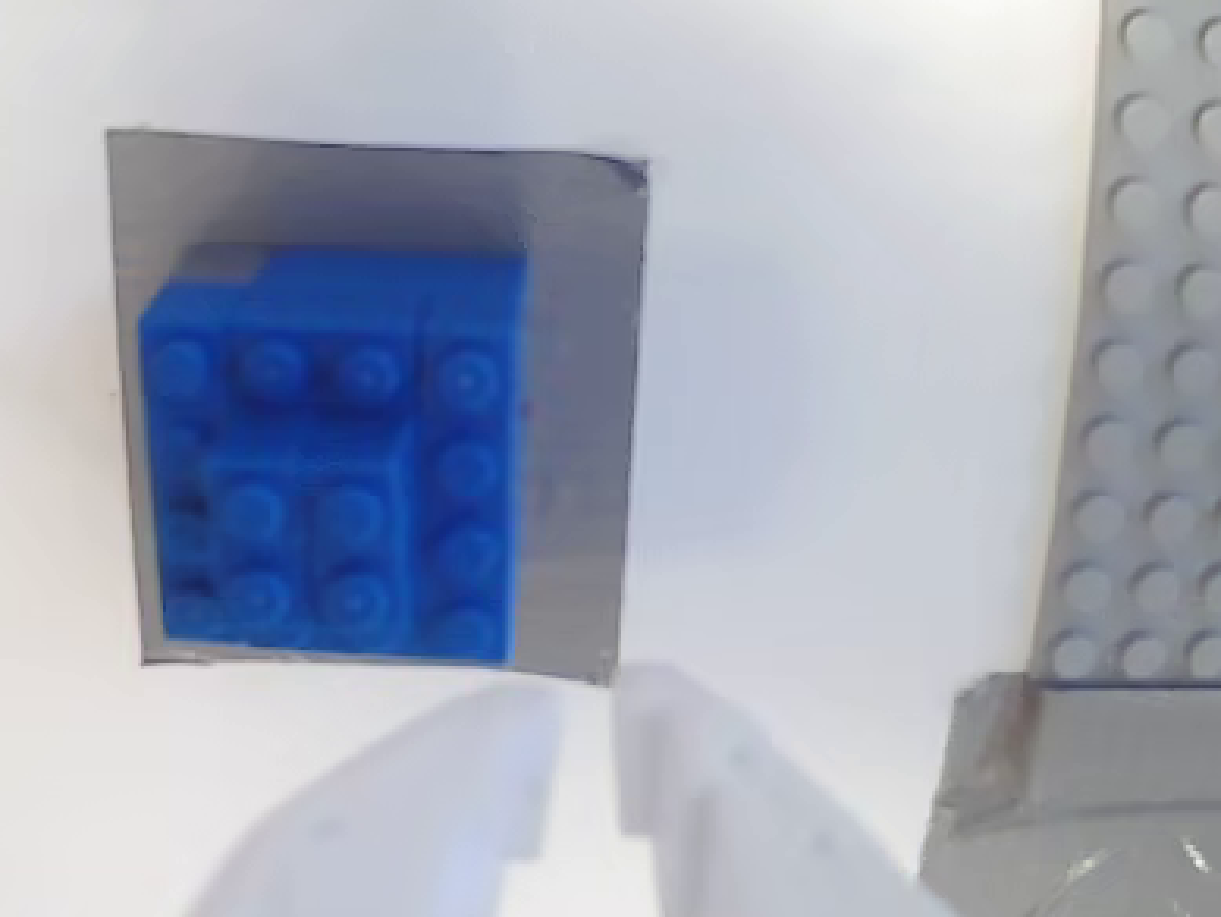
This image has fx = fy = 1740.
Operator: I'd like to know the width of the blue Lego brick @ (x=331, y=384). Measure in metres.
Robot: 0.032 metres
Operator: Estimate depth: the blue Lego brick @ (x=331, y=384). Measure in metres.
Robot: 0.146 metres
